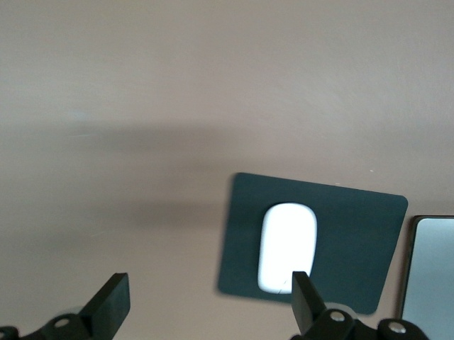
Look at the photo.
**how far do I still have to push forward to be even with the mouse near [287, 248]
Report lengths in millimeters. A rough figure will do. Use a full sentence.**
The mouse near [287, 248] lies ahead of the gripper tips, along the gripper axis, by 143 mm.

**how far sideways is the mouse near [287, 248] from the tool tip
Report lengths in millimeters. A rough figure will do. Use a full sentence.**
To line the gripper up with the mouse near [287, 248], it needs to move 76 mm right.

